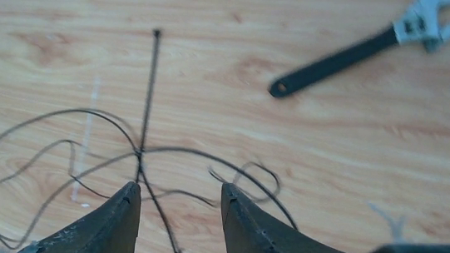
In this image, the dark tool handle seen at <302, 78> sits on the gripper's right.
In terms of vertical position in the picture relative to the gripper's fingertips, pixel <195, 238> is further down.
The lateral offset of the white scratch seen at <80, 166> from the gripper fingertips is 123 millimetres to the left.
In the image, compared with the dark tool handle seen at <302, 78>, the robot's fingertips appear lower.
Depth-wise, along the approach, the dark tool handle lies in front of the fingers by 191 millimetres.
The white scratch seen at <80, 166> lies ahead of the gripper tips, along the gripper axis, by 165 millimetres.
